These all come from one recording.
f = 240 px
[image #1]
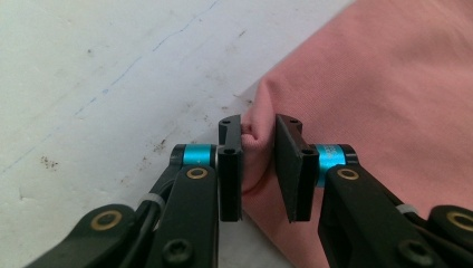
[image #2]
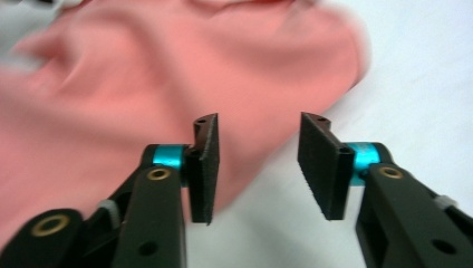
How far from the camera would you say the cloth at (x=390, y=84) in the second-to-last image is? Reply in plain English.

12.8 cm or so.

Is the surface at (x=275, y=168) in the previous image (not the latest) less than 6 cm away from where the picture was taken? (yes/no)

no

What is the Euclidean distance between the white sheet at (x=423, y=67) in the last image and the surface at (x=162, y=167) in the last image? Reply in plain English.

About 19.4 cm apart.

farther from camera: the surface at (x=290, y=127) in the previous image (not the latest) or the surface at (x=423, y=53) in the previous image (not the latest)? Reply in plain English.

The surface at (x=423, y=53) in the previous image (not the latest) sits farther back.

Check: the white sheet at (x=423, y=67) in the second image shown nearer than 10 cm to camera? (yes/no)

no

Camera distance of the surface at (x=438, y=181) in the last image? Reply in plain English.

About 12.7 cm from the camera.

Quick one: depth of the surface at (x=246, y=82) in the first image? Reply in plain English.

It's about 12.6 cm away.

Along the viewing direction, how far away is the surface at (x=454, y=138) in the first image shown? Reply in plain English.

That's 12.4 cm.

